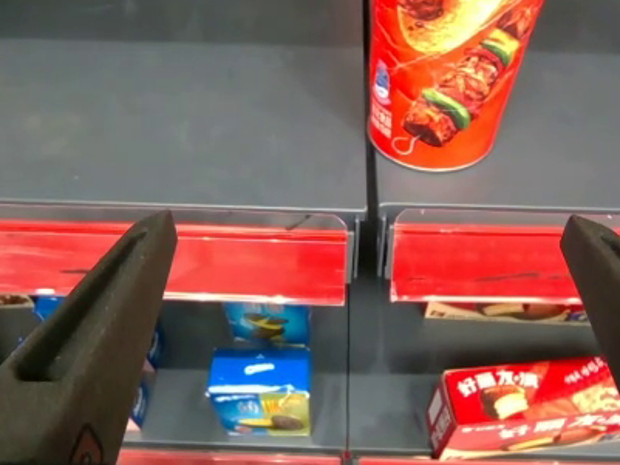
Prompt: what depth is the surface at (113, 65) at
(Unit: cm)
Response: It's about 31.3 cm away.

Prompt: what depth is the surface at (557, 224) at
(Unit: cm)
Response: It's about 22.2 cm away.

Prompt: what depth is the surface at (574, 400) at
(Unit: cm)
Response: It's about 43.0 cm away.

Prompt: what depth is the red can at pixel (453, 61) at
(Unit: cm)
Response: It's about 20.1 cm away.

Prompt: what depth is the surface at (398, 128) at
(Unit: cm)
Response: It's about 23.3 cm away.

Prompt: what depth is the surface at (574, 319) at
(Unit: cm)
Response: It's about 54.4 cm away.

